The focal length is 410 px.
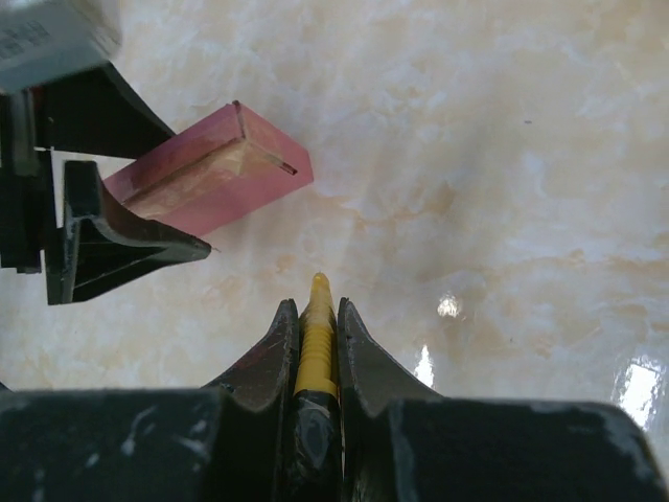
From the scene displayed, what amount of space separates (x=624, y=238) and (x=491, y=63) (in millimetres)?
126

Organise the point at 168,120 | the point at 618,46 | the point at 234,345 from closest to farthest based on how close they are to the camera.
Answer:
the point at 618,46, the point at 234,345, the point at 168,120

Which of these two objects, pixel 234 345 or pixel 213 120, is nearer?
pixel 213 120

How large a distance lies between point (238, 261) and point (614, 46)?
0.864 feet

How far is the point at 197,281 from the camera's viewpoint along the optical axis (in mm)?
314

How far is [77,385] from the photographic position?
1.156 ft

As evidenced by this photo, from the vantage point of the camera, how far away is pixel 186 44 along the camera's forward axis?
0.360 meters

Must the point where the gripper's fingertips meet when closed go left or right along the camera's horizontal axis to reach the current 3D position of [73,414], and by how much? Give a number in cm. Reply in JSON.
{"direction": "left", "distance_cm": 1.8}

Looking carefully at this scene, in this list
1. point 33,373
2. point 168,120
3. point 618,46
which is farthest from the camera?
point 33,373

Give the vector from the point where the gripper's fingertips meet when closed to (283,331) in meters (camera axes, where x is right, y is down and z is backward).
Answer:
(-0.010, 0.001, 0.038)

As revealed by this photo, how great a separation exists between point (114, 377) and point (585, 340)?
1.116ft

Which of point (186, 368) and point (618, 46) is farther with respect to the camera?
point (186, 368)

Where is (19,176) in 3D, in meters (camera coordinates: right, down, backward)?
(-0.114, -0.028, -0.146)

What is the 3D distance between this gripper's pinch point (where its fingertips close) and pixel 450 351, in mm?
112

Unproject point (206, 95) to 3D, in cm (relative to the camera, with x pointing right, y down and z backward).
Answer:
(-10.7, -13.2, -34.0)

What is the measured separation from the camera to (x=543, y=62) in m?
0.233

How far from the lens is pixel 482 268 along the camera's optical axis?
0.230 metres

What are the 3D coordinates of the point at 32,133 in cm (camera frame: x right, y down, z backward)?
(-11.3, -4.5, -15.1)

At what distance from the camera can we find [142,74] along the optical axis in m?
0.379

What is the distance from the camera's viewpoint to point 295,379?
0.094m

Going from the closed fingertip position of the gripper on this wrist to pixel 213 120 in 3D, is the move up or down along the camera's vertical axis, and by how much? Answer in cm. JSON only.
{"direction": "up", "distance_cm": 9.2}

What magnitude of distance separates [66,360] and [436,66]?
38.8cm

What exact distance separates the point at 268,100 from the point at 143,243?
0.558 ft

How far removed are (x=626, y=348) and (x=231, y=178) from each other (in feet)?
0.742

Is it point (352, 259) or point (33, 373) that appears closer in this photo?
point (352, 259)

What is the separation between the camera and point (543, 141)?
0.226m

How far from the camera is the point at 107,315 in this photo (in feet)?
1.149
